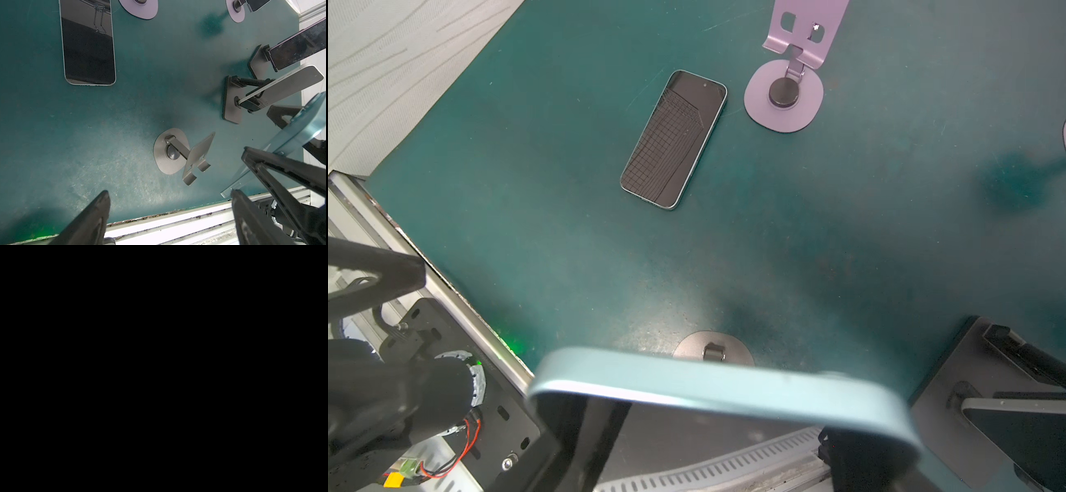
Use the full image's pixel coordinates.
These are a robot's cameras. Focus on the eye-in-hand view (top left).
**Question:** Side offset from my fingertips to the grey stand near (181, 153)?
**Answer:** Right: 2.2 centimetres

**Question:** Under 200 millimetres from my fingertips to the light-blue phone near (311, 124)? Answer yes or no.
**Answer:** Yes

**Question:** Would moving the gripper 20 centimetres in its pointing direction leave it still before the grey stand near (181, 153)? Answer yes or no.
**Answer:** No

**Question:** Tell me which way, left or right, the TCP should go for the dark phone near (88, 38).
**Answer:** Left

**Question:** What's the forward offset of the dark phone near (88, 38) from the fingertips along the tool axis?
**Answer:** 20.1 centimetres

